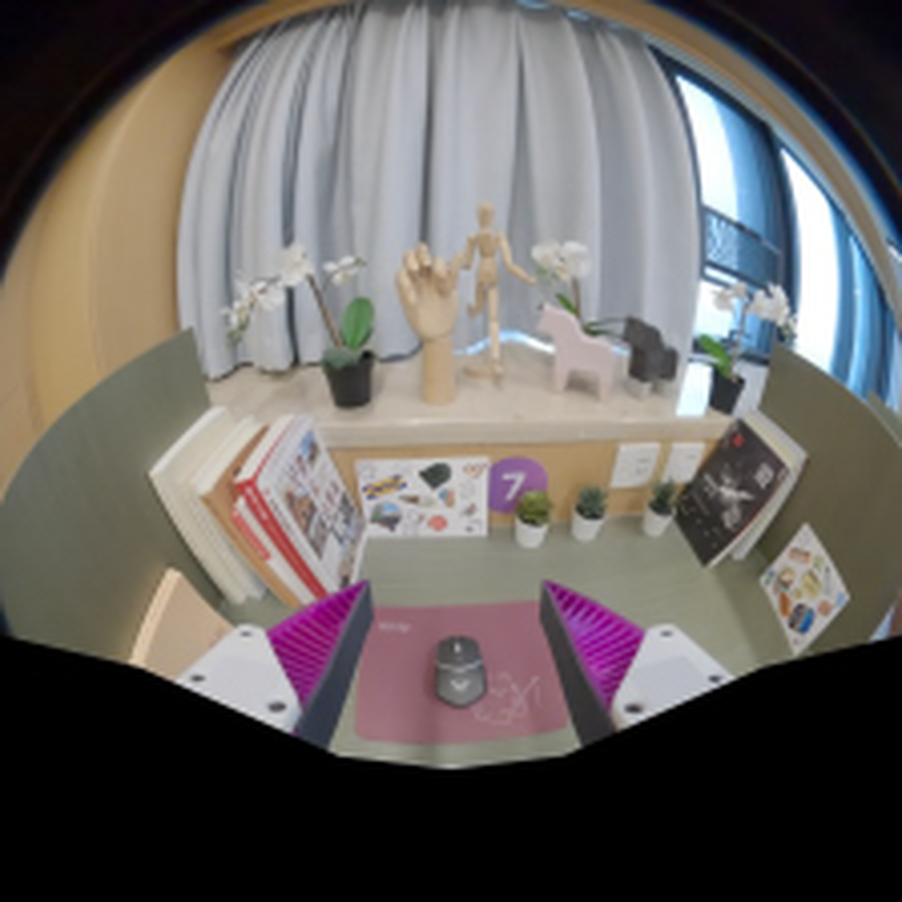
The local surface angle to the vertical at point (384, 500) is 9 degrees.
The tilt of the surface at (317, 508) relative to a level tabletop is 78 degrees.
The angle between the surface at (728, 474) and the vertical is 28 degrees.
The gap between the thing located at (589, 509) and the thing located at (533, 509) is 4.4 cm.
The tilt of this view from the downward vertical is 58 degrees.
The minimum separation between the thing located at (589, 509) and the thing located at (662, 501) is 8.7 cm.
